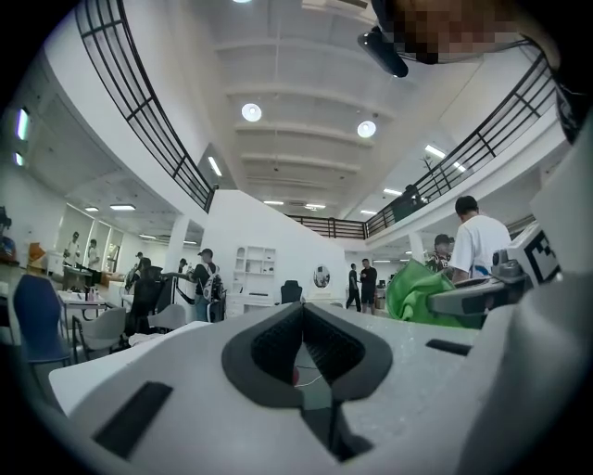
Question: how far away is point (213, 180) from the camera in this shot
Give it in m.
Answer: about 5.459 m

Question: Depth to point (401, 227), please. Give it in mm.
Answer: about 3544 mm

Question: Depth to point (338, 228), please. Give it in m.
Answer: about 5.448 m

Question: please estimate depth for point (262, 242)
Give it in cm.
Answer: about 334.6 cm

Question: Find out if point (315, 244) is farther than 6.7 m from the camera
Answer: nope

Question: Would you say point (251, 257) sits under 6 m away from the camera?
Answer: yep

